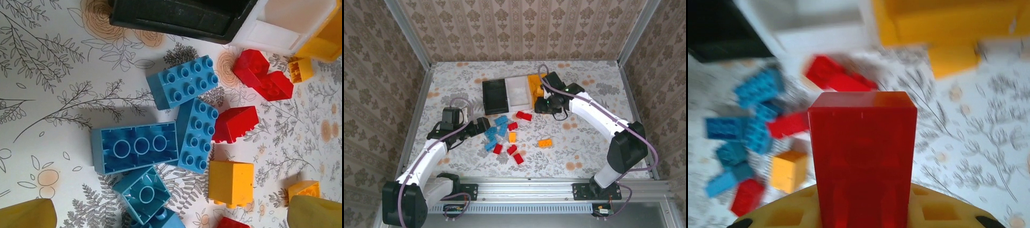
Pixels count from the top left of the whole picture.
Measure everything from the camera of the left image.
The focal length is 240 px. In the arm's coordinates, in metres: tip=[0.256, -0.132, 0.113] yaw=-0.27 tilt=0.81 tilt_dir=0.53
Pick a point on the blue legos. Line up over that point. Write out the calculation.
Blue legos: at (134, 147)
Spot straight below the gripper: (92, 178)
Gap right in the picture ≈ 0.023 m
Gap up in the picture ≈ 0.023 m
Picture right, in the arm's axes = (cos(yaw), sin(yaw)) = (cos(-0.27), sin(-0.27)) = (0.964, -0.267)
Picture up, in the arm's axes = (-sin(yaw), cos(yaw)) = (0.267, 0.964)
Move = gap right × picture right + gap up × picture up = 0.023 × (0.964, -0.267) + 0.023 × (0.267, 0.964) = (0.028, 0.016) m
New position = tip + move = (0.256, -0.132) + (0.028, 0.016) = (0.284, -0.116) m
Length of the move = √(0.028² + 0.016²) = 0.032 m
Lined up to begin with (within 0.02 m)? 0.032 ≥ 0.02, so no
